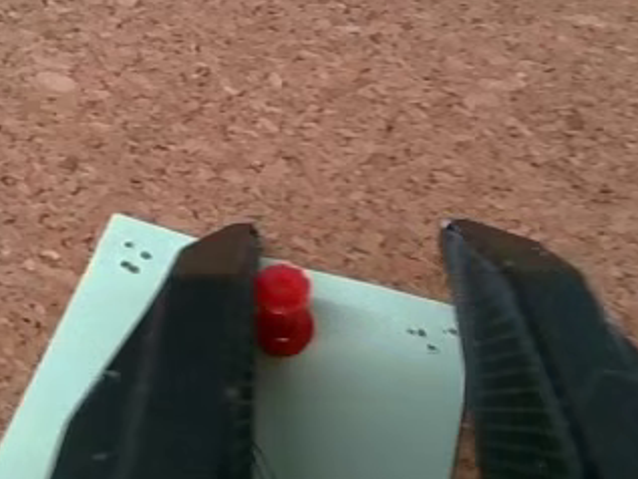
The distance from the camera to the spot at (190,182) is 11.3 cm.
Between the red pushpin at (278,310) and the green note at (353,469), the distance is 2.0 cm.
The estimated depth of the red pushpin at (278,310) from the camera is 9.2 cm.
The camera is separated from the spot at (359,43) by 12.9 cm.
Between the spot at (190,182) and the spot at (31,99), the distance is 3.0 cm.
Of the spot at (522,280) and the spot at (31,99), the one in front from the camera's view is the spot at (522,280).
